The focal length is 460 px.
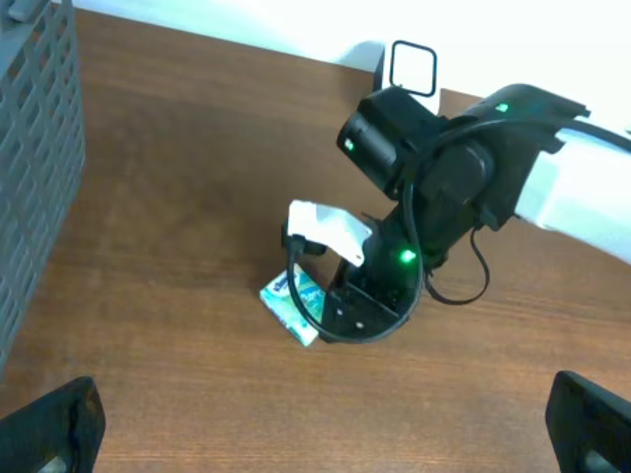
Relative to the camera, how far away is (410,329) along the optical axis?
0.530m

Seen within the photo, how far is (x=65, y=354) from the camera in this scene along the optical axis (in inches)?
16.99

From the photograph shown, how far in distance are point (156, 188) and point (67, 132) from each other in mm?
139

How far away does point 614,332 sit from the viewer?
597mm

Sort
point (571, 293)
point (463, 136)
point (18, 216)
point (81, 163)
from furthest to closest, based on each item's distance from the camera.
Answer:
point (571, 293)
point (81, 163)
point (18, 216)
point (463, 136)

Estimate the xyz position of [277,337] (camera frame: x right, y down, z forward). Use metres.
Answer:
(-0.040, 0.109, 0.488)

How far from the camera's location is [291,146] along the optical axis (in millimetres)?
631

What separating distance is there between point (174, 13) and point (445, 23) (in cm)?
41.0

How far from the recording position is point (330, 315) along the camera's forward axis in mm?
411

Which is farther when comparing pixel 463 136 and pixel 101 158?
pixel 101 158

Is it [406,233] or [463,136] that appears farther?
[406,233]

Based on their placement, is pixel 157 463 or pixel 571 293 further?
pixel 571 293

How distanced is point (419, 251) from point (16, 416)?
31.4cm

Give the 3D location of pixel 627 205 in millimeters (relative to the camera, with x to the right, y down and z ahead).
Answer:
(173, -17, 244)

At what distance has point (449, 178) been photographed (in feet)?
1.009

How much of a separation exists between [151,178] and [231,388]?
0.268 m

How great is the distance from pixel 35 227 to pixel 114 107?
256 millimetres

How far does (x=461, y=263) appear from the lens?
596mm

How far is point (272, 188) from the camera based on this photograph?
58.7 cm

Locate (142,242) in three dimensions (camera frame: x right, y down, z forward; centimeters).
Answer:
(-19.1, 0.7, 50.8)

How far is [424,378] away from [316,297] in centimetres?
15.3

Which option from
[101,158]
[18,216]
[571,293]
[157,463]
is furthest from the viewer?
[571,293]

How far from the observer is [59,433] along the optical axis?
81 mm
